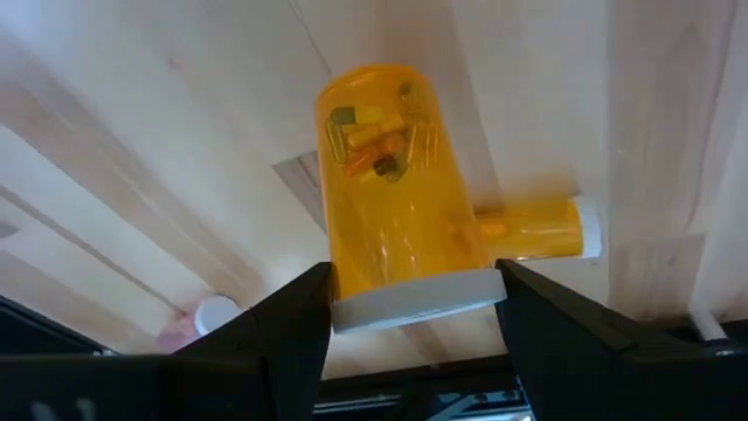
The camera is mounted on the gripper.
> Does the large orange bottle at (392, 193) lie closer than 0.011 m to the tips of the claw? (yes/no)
No.
